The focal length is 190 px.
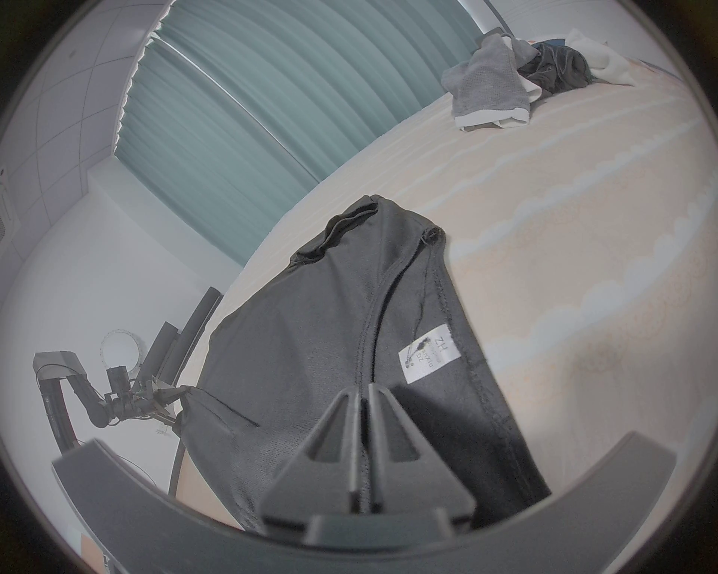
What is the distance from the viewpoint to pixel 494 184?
134 millimetres

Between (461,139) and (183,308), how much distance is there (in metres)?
2.67

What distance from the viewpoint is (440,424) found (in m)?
0.07

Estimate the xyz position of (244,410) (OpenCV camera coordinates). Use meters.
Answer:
(-0.123, 0.133, 0.169)

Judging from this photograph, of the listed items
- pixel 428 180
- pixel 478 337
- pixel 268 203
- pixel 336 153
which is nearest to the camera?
pixel 478 337

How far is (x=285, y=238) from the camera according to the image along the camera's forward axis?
60.9 centimetres

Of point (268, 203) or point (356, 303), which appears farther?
point (268, 203)

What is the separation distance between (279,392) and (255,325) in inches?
6.16

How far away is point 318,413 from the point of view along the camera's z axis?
111 mm

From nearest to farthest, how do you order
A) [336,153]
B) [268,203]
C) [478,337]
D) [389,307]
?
[478,337], [389,307], [336,153], [268,203]

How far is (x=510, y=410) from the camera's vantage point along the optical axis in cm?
5.7

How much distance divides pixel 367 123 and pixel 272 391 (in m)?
1.56

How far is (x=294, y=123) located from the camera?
3.651 feet

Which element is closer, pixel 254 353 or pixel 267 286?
pixel 254 353

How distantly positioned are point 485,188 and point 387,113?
141.9cm

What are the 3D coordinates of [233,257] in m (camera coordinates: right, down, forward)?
(-1.652, -0.392, 2.269)

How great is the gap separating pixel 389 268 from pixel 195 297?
259.0 cm

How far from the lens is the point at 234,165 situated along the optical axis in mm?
1359

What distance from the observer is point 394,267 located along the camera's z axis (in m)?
0.15

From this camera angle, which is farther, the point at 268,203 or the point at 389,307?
the point at 268,203

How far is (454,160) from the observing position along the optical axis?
0.661 ft

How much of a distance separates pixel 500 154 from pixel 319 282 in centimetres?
24.1

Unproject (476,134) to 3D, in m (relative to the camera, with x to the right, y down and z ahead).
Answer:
(0.172, -0.223, 0.209)
